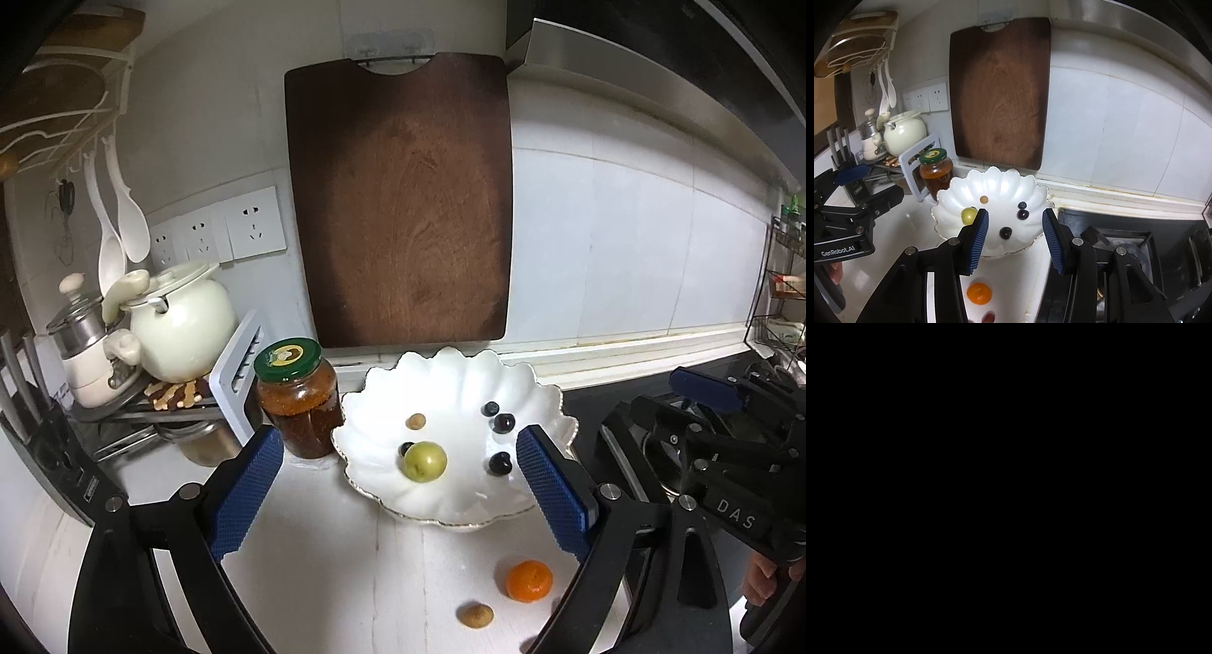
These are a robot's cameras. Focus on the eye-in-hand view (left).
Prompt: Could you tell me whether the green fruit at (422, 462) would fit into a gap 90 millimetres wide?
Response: Yep.

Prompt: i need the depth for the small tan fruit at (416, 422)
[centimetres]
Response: The small tan fruit at (416, 422) is at a depth of 41.7 centimetres.

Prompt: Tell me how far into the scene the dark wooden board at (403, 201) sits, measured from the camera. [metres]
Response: Looking through the camera, the dark wooden board at (403, 201) is about 0.342 metres away.

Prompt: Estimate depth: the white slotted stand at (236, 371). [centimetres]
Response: Measured from the camera, the white slotted stand at (236, 371) is 31.8 centimetres away.

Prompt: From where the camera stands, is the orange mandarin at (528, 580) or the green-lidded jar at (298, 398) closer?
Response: Of the orange mandarin at (528, 580) and the green-lidded jar at (298, 398), the lower depth value goes to the orange mandarin.

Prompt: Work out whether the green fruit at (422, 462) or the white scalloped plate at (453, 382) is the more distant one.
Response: Of the green fruit at (422, 462) and the white scalloped plate at (453, 382), the one with the larger depth is the white scalloped plate.

